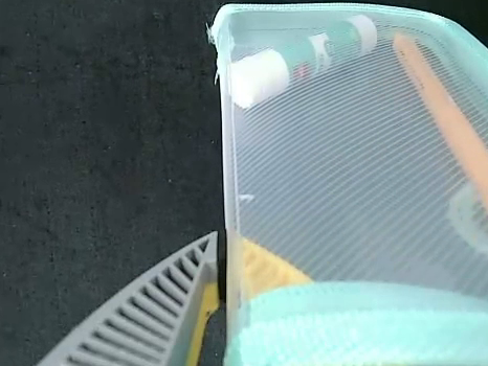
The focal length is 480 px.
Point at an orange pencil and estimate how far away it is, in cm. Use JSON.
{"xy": [464, 141], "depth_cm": 20.9}
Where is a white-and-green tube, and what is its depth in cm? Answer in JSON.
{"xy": [302, 58], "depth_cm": 25.0}
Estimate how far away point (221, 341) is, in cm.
28.2
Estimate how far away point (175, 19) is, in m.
0.27
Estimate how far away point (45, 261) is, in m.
0.29
